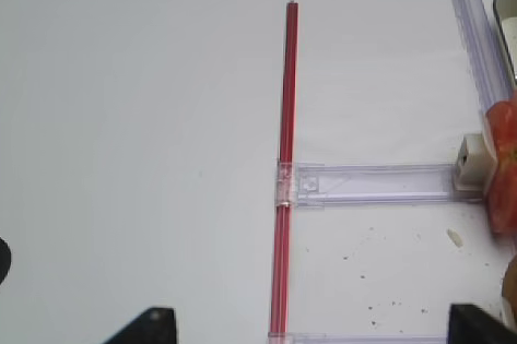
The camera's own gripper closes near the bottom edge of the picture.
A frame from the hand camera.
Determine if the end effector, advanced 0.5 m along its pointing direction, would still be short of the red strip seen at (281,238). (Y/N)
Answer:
N
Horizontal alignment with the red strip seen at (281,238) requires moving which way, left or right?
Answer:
left
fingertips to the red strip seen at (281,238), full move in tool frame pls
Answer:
left by 0.018 m, down by 0.082 m, forward by 0.248 m
